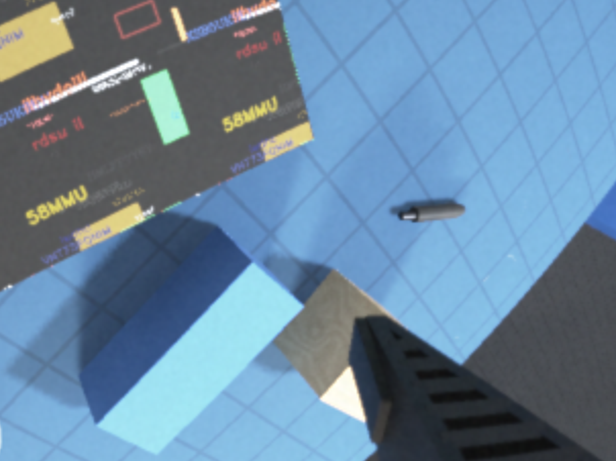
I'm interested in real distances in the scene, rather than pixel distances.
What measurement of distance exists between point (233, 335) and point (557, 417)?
8.815 feet

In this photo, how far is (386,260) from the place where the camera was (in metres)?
0.374

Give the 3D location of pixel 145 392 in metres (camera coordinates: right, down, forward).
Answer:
(-0.074, 0.076, 0.271)

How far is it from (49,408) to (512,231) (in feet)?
1.081

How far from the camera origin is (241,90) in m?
0.211

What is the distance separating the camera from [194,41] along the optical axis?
0.194 metres

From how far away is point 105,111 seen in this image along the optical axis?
0.188 meters

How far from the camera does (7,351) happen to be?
0.269 meters

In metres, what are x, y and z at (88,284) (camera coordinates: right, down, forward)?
(-0.104, 0.026, 0.278)

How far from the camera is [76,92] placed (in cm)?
18.1

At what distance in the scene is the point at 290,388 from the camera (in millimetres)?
380

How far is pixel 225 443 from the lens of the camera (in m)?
0.374
